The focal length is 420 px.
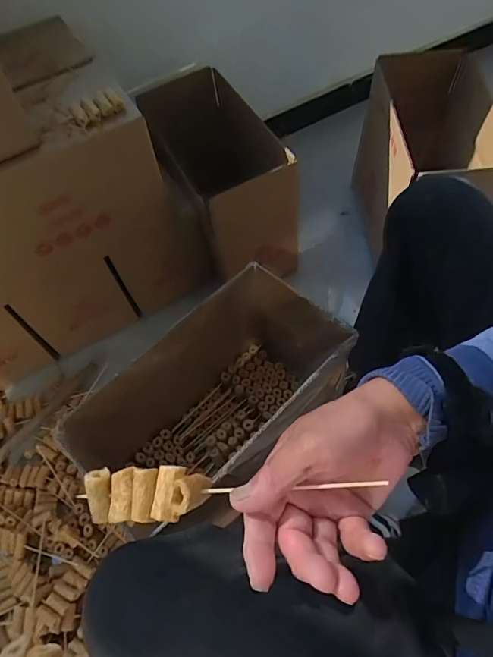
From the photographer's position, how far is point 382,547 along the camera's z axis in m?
0.241

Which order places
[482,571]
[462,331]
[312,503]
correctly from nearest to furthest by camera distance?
[312,503] → [482,571] → [462,331]

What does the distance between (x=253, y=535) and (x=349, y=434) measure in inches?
3.43

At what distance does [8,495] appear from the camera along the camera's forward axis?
787mm

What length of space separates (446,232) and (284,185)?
375mm

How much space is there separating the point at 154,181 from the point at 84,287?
10.47 inches

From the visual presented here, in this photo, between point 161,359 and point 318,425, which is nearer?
point 318,425

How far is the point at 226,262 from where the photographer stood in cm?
99.4

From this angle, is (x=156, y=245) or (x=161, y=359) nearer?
(x=161, y=359)

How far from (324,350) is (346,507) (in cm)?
38.5

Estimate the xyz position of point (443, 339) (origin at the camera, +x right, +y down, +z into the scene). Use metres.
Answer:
(0.285, 0.016, 0.615)

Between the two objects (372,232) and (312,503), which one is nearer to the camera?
(312,503)

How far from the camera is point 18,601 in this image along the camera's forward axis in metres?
0.674

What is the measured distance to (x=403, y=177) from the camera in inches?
35.69

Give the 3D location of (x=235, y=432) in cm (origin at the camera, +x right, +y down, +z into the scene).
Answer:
(-1.9, 18.2, 74.2)

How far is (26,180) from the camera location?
0.625 metres

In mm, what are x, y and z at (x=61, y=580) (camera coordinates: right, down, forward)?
(-296, 404, 681)

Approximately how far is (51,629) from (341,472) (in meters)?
0.628

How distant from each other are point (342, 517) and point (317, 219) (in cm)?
91.4

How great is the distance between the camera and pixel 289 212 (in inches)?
35.04

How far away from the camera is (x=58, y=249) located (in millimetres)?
731

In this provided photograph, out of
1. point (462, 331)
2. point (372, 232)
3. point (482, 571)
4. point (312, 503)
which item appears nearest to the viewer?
point (312, 503)

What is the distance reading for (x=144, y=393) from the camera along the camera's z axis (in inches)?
26.33
